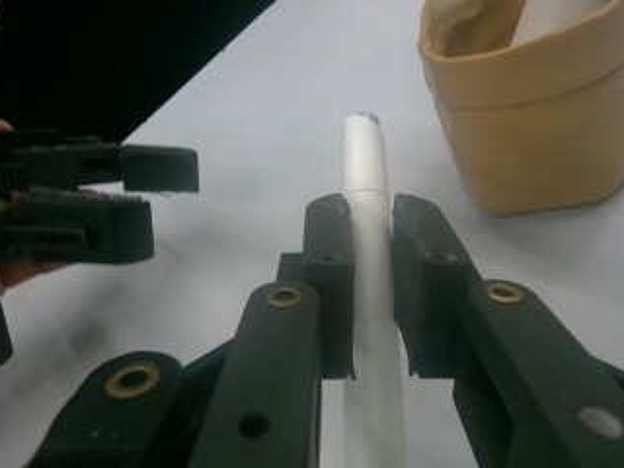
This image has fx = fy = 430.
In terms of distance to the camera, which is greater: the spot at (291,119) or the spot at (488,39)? The spot at (291,119).
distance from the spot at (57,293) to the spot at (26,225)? 19.0cm.
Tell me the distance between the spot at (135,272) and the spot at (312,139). 14.4cm.
